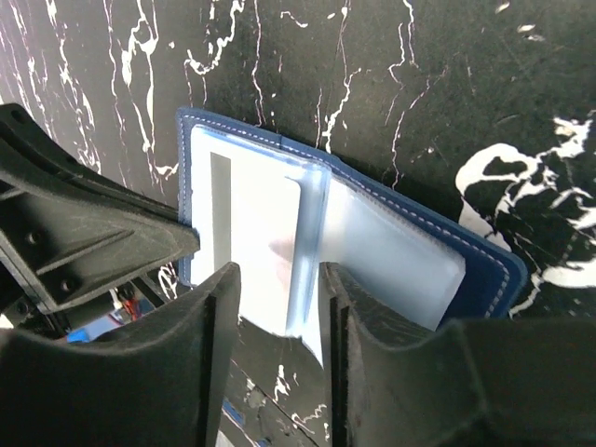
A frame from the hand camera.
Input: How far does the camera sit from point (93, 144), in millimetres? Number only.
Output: 307
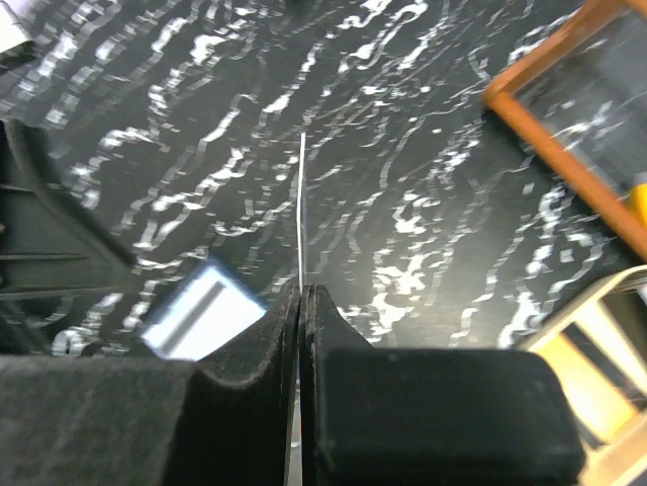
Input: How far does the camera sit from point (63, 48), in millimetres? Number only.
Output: 495
